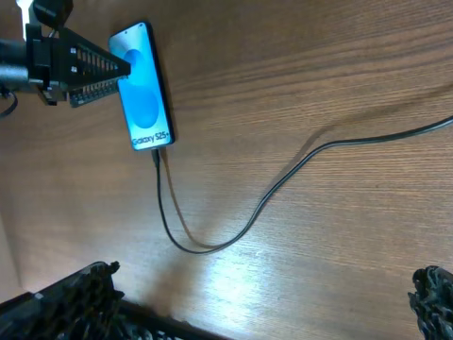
the phone located at (145, 107) L-R distance from jaws - 15.9 cm left
the phone located at (145, 107) distance along gripper axis - 33.8 cm
